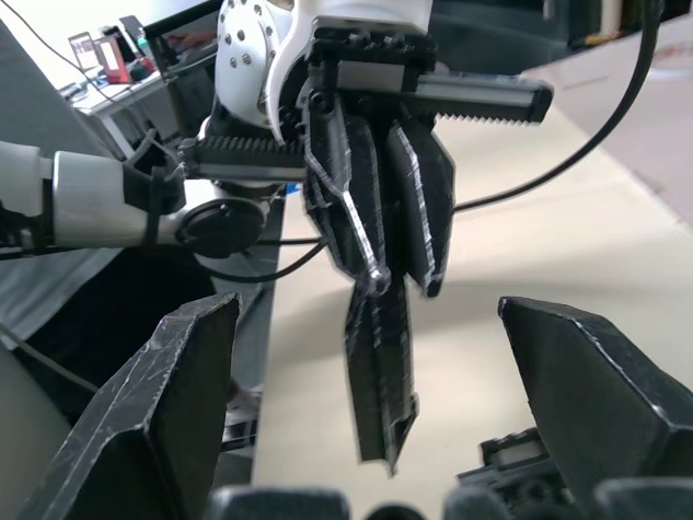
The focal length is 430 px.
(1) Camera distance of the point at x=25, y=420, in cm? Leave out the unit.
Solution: 24.4
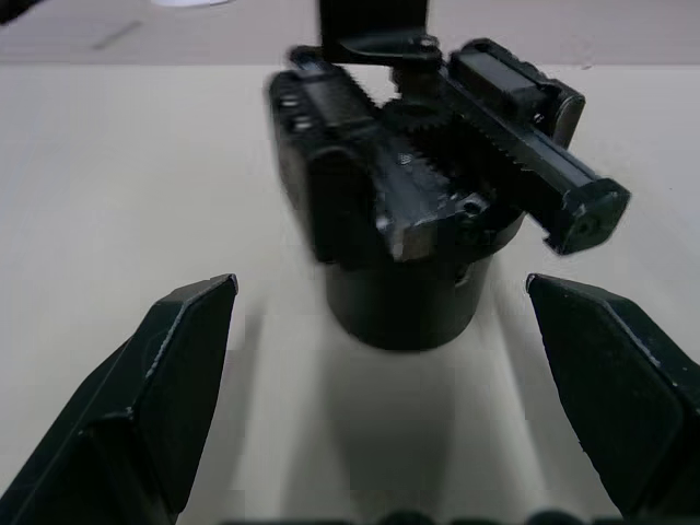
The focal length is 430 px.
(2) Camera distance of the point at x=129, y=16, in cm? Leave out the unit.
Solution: 39.2
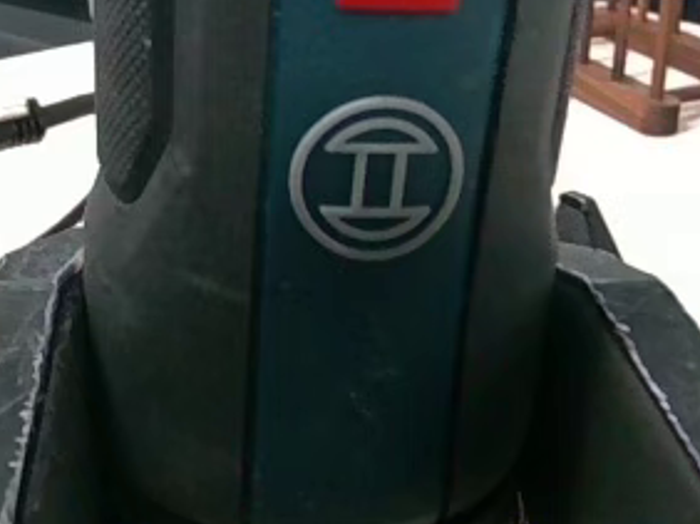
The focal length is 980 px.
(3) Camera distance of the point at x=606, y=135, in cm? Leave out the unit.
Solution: 62.0
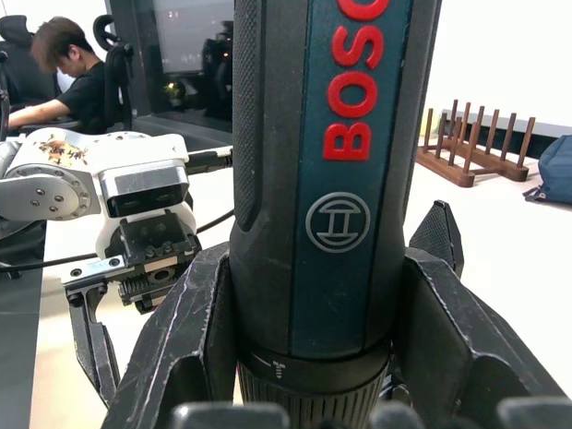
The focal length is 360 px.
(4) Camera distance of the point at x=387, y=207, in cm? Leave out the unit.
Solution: 6.5
